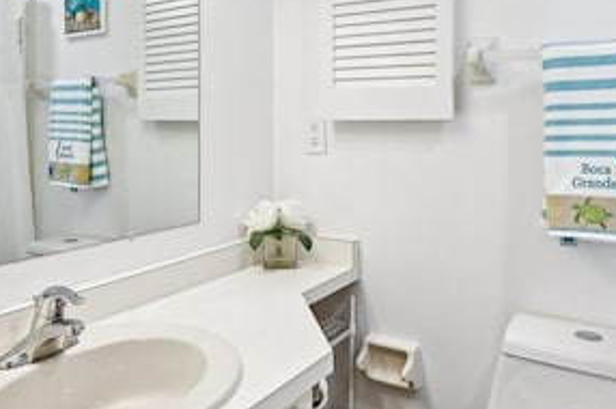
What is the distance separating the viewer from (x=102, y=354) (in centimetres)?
129

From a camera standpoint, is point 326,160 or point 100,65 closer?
point 100,65

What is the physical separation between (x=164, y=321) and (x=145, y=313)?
84 millimetres

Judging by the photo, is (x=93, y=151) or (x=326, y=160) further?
(x=326, y=160)

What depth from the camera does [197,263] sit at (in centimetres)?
168

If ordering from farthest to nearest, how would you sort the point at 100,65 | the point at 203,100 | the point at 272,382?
the point at 203,100
the point at 100,65
the point at 272,382

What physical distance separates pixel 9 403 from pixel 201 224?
0.68 m

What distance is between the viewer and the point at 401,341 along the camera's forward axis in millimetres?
1799

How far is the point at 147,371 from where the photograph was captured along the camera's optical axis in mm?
1328

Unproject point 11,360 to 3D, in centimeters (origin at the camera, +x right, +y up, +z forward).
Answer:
(-53, -27, 118)

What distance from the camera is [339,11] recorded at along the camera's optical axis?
171 cm

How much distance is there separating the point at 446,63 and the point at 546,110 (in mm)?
292

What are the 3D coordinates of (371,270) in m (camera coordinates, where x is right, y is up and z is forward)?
(0.19, -0.18, 1.83)

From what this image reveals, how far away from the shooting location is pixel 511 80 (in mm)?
1531

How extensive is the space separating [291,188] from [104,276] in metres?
0.67

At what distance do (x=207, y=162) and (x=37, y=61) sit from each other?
1.82 ft

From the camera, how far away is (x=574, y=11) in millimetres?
1420

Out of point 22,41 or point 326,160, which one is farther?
point 326,160

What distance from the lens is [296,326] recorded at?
139cm

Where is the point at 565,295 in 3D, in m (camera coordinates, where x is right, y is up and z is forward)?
(0.63, -0.22, 1.53)

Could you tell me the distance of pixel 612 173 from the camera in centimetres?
132

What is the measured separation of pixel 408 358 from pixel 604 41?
974 millimetres

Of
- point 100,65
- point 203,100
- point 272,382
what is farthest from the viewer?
point 203,100
